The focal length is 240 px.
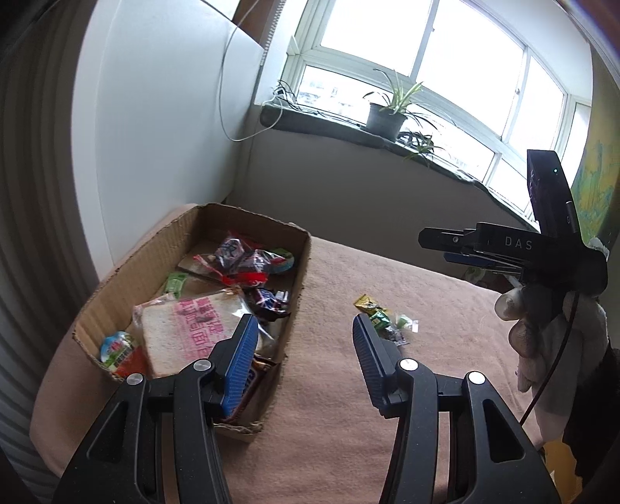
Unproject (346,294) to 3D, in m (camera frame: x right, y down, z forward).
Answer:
(0.059, 0.053, 0.336)

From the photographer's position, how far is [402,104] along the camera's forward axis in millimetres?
686

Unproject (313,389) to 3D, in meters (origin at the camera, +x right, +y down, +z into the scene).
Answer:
(0.008, 0.128, 0.207)

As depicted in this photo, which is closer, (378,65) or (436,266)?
(436,266)

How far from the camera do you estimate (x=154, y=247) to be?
0.229 m

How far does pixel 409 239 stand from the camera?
90.1cm

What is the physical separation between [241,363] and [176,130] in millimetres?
403

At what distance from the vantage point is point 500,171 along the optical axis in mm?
1349

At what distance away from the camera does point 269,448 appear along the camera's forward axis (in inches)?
5.90

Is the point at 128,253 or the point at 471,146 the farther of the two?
the point at 471,146

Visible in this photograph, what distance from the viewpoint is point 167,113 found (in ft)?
0.905

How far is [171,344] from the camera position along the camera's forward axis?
0.165m

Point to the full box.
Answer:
(298, 271)

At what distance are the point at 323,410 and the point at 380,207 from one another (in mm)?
766

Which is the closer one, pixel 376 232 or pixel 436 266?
pixel 376 232

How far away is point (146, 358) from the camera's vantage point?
156 mm

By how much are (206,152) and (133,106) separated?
295 mm

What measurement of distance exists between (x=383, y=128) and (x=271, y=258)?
2.328 ft
